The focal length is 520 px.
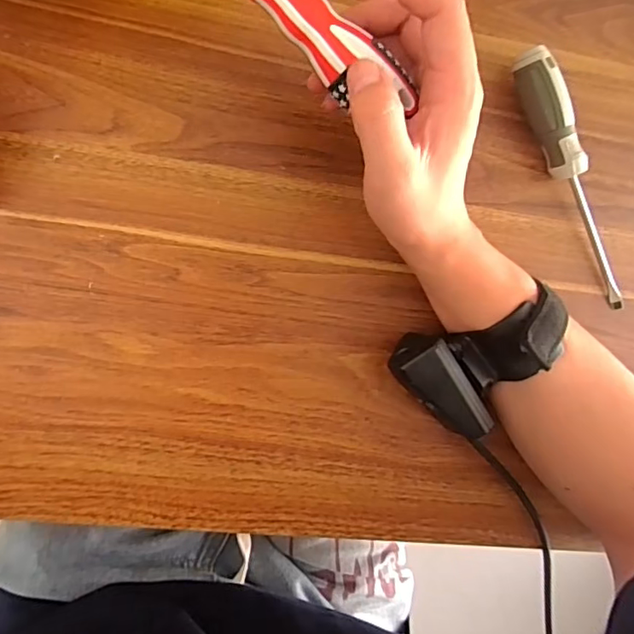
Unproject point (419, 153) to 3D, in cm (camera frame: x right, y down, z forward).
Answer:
(4.9, -8.0, 24.7)

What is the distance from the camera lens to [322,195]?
32.8cm

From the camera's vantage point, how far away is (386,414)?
34.6 centimetres

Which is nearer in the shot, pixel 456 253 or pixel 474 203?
pixel 456 253

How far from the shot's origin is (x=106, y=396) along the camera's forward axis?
1.004 ft

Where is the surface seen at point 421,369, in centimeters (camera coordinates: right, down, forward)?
(5.9, 2.9, 30.6)

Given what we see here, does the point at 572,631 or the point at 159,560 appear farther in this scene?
the point at 159,560

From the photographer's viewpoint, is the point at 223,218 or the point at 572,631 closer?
the point at 223,218

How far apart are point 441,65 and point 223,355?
0.20 metres

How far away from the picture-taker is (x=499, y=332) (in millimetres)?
299

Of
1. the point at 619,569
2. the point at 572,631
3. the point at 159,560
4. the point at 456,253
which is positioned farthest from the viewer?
the point at 159,560

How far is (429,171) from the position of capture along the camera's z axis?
252 mm

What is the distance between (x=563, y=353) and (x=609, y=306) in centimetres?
10.5

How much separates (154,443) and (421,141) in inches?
9.02

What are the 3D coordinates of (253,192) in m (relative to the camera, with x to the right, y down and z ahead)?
(-0.040, -0.079, 0.318)

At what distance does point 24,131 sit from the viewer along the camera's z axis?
0.29 metres

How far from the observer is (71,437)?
0.30m

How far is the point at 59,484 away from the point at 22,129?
0.21m

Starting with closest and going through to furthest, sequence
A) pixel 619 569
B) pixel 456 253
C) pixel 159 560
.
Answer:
pixel 456 253
pixel 619 569
pixel 159 560

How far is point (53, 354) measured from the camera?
0.30 metres

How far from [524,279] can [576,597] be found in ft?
0.70

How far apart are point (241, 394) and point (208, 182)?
0.13 metres

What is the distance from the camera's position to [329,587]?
44.9 cm
